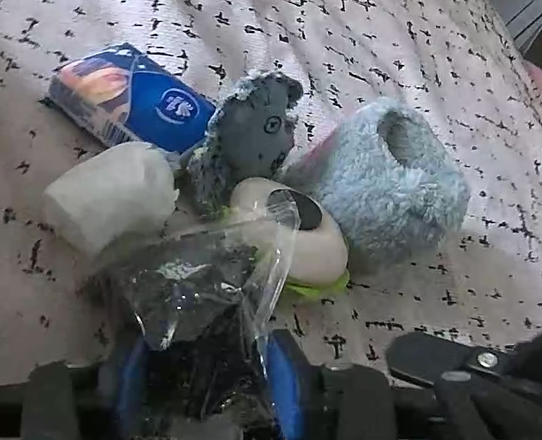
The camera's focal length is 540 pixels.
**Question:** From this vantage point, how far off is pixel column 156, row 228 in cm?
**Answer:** 18.8 centimeters

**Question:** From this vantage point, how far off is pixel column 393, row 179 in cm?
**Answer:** 22.9 centimeters

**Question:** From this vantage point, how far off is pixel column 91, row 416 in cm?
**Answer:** 9.1 centimeters

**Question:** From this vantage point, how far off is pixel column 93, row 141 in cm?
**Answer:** 22.1 centimeters

